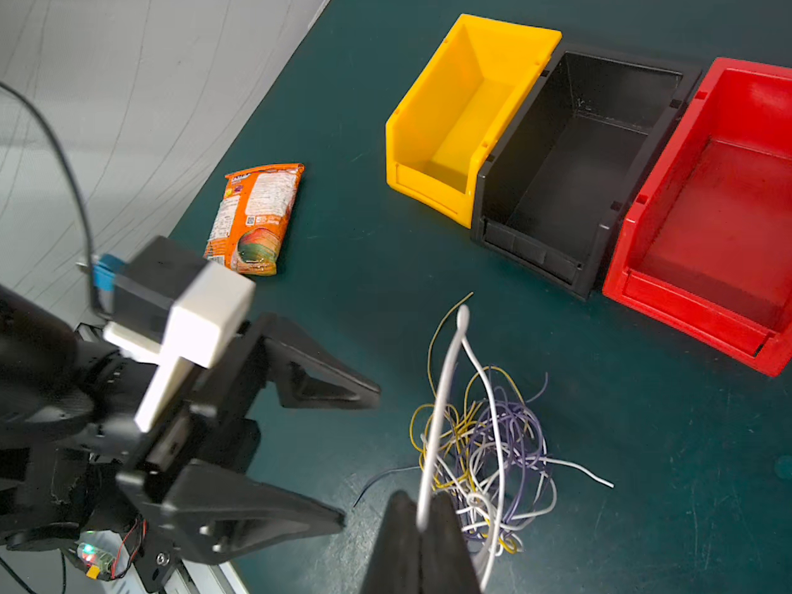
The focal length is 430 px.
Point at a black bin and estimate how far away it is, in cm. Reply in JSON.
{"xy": [564, 171], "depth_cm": 42.9}
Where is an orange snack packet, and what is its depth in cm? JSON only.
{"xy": [260, 189], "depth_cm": 57.6}
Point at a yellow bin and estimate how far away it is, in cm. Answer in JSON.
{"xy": [450, 118], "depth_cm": 48.8}
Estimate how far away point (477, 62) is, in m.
0.474
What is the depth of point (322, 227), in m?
0.544
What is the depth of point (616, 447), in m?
0.330
